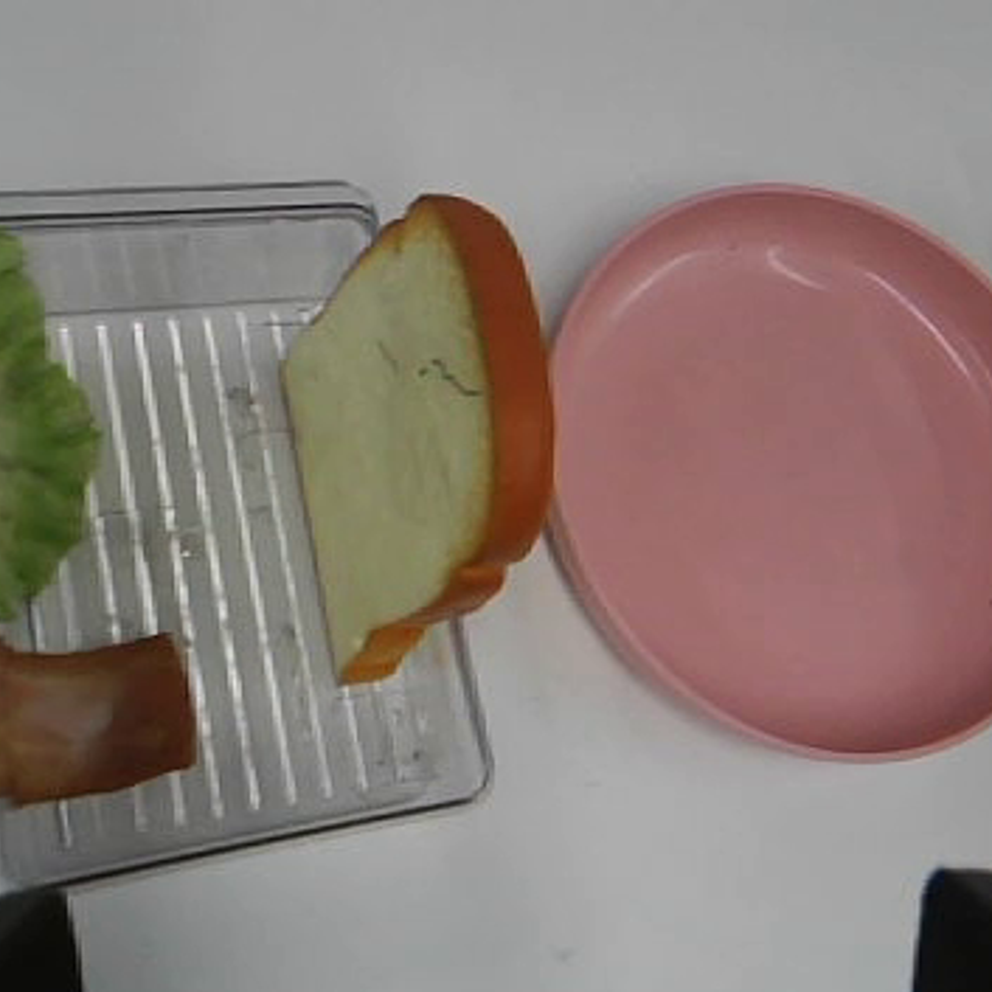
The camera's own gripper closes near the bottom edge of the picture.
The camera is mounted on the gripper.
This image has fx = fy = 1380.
Prompt: Let me know if the plate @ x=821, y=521 or the bread @ x=417, y=386 is nearer to the fingertips.
Response: The bread.

